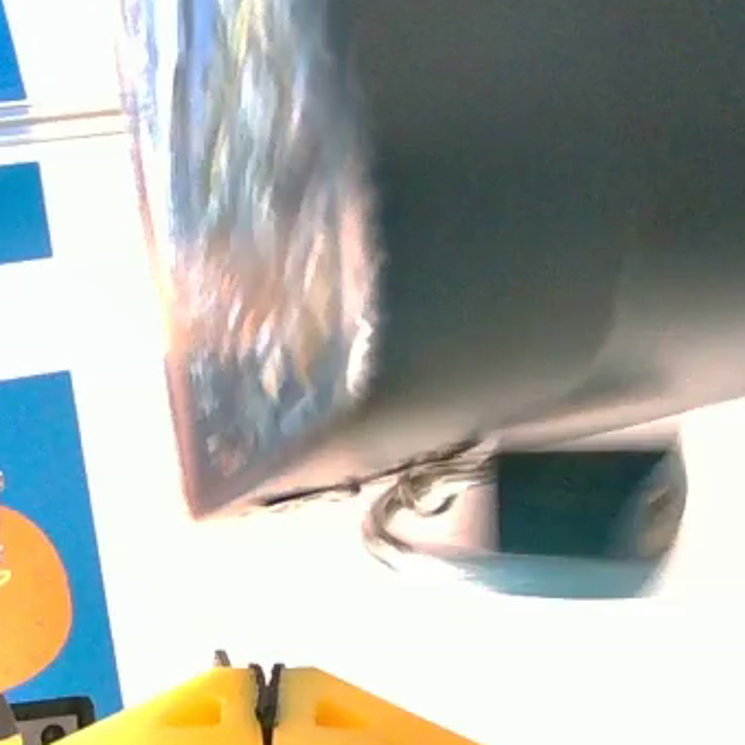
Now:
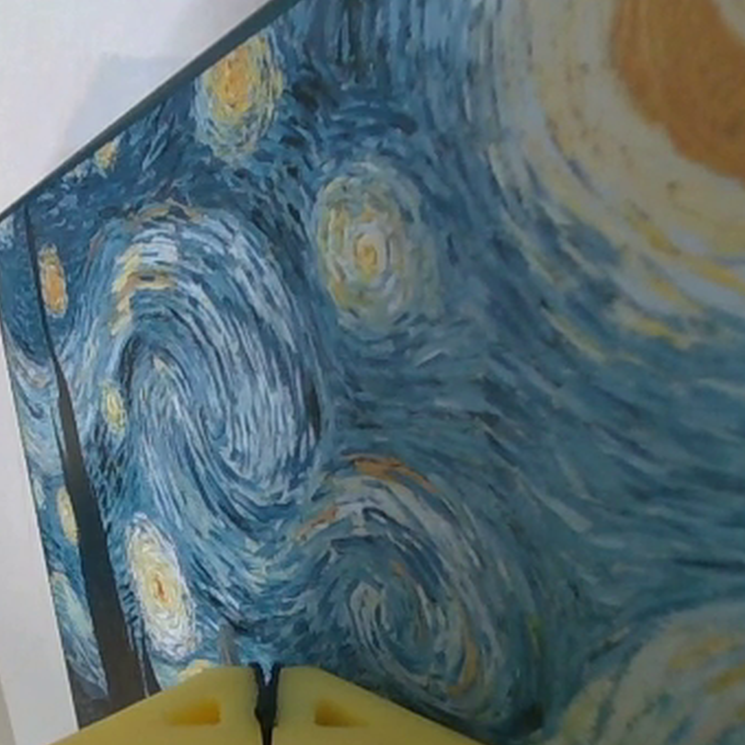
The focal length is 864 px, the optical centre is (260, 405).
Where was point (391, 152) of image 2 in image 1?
out of view
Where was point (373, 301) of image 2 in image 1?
out of view
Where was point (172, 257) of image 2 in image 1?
out of view
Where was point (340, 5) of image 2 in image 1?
out of view
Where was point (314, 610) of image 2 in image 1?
out of view
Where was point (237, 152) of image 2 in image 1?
out of view
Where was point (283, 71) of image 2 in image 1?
out of view
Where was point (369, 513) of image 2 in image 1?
out of view
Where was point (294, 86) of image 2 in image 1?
out of view
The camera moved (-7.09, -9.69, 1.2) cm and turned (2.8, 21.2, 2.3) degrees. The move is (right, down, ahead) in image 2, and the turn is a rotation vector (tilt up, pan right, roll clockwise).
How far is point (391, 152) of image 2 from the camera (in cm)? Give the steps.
In image 1: out of view, so can't triangulate
Depth by eye ~ 7.8 cm
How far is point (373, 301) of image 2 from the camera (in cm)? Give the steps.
In image 1: out of view, so can't triangulate
Depth by eye ~ 8.3 cm
